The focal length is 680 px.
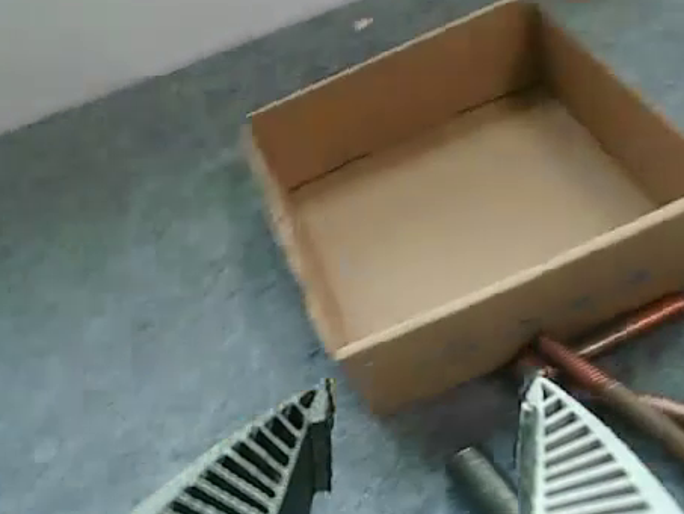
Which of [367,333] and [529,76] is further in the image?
[529,76]

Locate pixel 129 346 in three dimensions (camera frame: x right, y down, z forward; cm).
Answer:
(-10.3, 4.4, 33.6)

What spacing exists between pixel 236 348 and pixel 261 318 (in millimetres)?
19

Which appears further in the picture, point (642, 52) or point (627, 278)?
point (642, 52)

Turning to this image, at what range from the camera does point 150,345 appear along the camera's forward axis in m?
0.332

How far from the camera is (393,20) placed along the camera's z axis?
0.431 meters

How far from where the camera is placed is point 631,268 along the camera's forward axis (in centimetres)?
24.0

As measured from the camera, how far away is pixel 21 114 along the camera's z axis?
48.1cm

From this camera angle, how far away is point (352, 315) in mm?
300

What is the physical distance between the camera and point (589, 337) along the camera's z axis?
0.837 feet

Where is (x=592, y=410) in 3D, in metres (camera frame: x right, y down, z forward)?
(0.092, 0.056, 0.243)

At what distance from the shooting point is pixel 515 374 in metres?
0.258

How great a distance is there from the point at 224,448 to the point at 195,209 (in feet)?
0.951

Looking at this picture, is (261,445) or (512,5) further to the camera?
(512,5)

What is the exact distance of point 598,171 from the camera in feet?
1.014

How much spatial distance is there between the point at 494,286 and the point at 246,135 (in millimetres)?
150

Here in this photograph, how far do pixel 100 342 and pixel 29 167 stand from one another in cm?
17.1

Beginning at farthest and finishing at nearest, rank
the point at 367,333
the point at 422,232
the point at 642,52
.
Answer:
1. the point at 642,52
2. the point at 422,232
3. the point at 367,333

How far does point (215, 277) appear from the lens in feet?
1.136

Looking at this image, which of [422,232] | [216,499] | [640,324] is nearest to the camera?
[216,499]

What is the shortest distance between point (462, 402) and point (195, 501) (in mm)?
184

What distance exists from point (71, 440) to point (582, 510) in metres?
0.274

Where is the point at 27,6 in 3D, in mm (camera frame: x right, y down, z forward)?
(-189, -150, 431)
